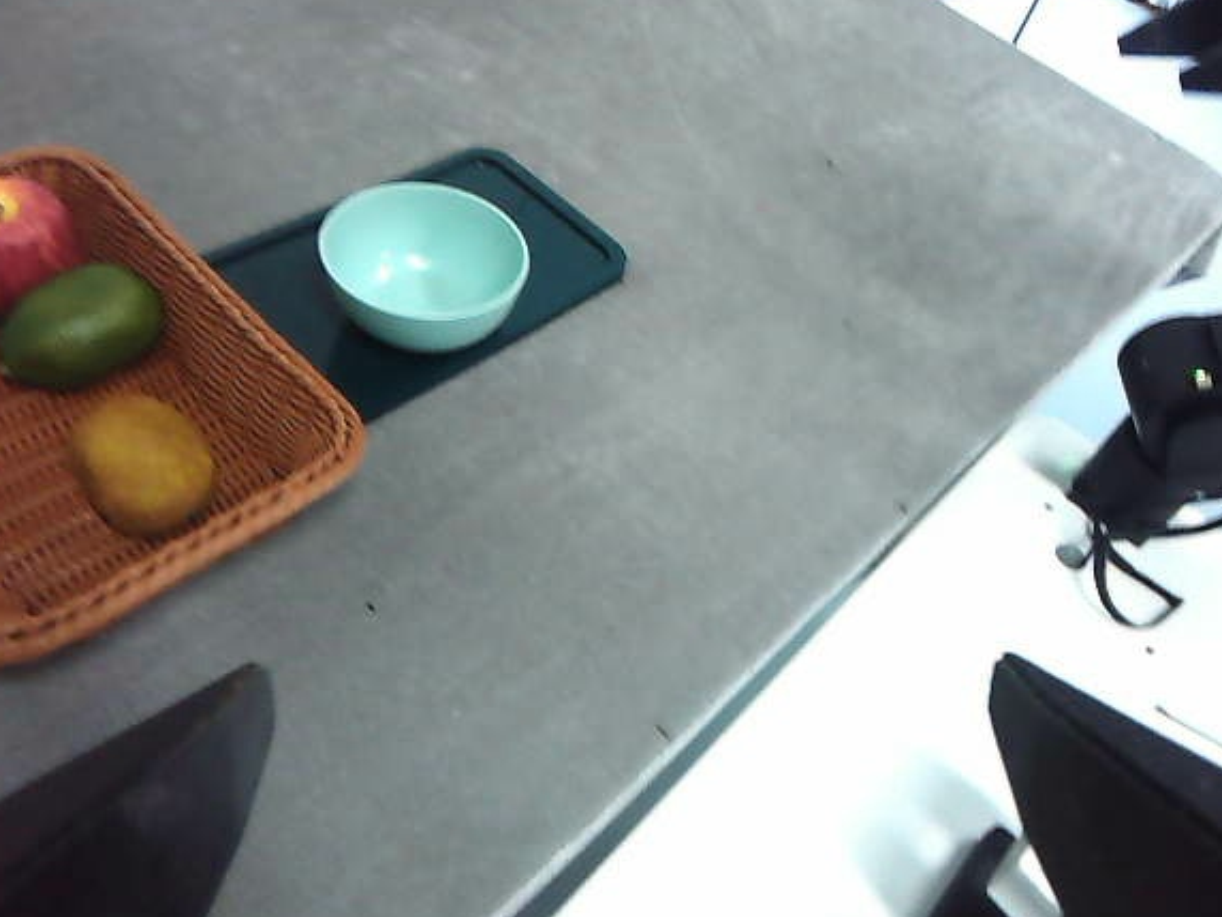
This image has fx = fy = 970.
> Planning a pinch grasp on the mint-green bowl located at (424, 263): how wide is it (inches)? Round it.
Around 5 in, I'd say.
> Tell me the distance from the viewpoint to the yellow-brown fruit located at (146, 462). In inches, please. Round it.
The camera is 18 in from the yellow-brown fruit located at (146, 462).
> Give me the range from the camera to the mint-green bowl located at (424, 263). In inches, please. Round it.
About 25 in from the camera.
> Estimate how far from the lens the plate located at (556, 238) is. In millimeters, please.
Estimated at 689 mm.
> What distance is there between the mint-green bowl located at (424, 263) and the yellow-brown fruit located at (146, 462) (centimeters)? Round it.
Close to 24 cm.
